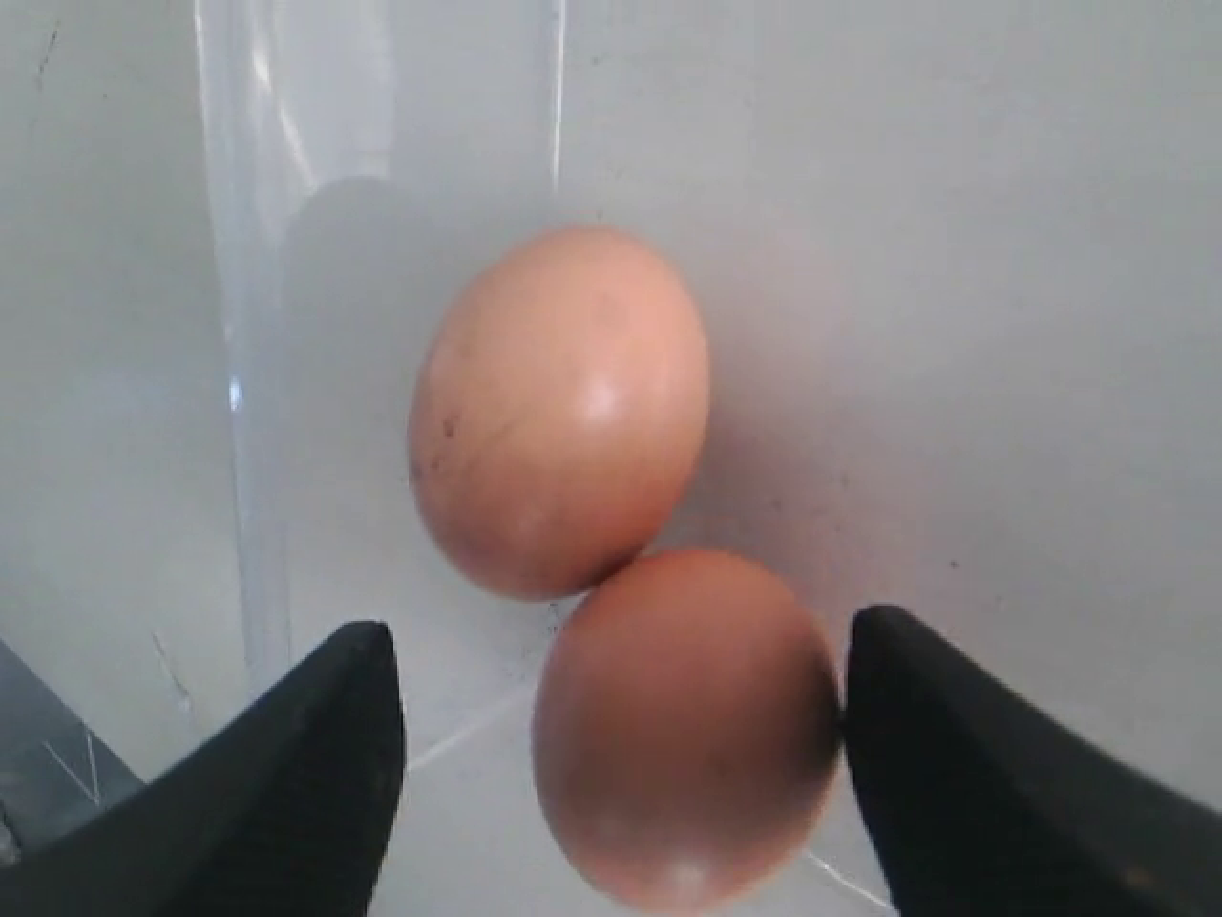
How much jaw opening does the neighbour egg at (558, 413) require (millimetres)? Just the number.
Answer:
41
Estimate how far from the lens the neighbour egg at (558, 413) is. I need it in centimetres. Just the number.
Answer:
11.8
